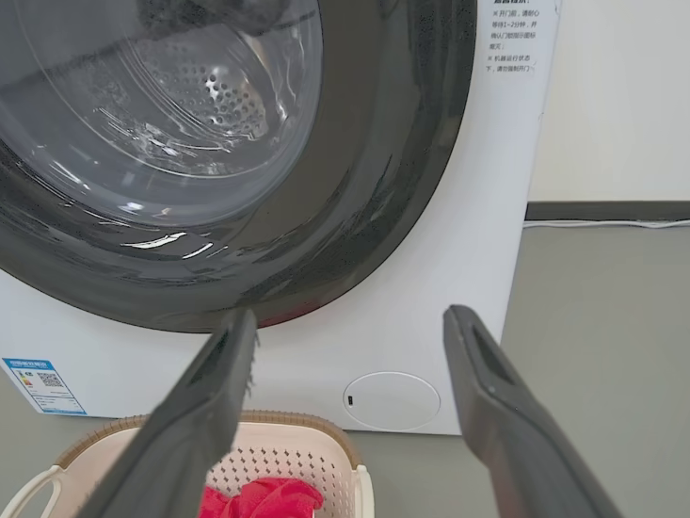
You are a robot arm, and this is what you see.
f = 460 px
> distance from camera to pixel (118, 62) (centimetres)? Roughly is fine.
35 cm
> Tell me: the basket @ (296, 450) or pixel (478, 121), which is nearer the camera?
pixel (478, 121)
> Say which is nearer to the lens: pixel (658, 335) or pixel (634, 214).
pixel (658, 335)
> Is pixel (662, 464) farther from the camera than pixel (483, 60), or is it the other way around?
pixel (662, 464)
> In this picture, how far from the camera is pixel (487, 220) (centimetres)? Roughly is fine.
37 cm
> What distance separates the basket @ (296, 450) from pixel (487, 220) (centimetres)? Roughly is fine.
29 cm
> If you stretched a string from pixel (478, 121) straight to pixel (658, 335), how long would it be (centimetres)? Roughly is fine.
54 cm
